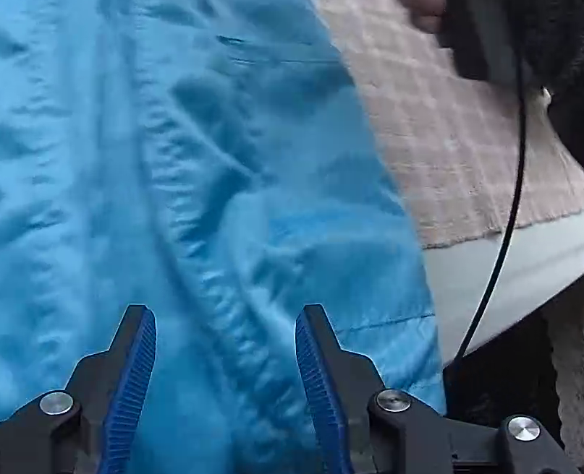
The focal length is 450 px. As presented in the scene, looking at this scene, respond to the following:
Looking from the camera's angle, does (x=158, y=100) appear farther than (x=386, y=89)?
No

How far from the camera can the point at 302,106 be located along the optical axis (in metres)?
0.223

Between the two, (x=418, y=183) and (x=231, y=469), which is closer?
(x=231, y=469)

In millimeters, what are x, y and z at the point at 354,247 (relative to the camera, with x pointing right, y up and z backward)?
(29, -5, -207)

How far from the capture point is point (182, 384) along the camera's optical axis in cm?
15.1

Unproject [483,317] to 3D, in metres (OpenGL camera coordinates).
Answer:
(0.146, -0.062, -0.311)

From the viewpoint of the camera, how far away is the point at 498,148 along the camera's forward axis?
39.6 centimetres

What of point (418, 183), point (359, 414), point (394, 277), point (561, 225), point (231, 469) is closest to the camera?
point (359, 414)

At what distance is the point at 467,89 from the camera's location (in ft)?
1.292

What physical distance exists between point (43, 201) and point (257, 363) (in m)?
0.098

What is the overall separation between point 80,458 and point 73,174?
0.111 metres

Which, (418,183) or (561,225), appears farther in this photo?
(561,225)

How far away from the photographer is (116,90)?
165 mm

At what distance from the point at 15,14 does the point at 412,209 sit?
26.1cm

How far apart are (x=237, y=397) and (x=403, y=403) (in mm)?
94

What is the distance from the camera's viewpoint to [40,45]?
5.82 inches

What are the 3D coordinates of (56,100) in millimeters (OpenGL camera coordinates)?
(-89, 52, -146)

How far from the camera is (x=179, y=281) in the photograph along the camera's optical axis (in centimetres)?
16.3

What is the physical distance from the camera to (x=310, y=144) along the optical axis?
21.8cm

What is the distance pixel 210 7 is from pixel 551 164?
1.487ft

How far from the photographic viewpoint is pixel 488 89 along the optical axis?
42.5 cm

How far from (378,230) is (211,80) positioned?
108 millimetres

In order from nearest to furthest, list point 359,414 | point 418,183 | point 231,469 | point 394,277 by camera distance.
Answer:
point 359,414 < point 231,469 < point 394,277 < point 418,183
